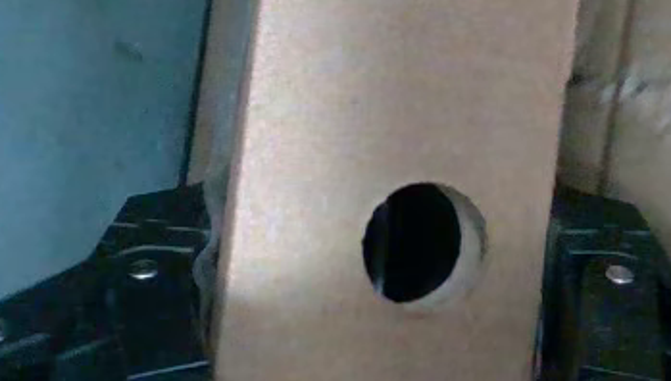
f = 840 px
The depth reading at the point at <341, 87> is 12.1 centimetres.
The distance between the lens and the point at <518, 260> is 12.8 centimetres.
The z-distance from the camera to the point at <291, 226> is 12.1 centimetres.
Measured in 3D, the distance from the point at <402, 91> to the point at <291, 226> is 2.6 centimetres.
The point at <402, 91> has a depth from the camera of 12.3 centimetres.
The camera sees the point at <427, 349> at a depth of 12.5 centimetres.
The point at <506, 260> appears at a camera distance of 12.7 centimetres.
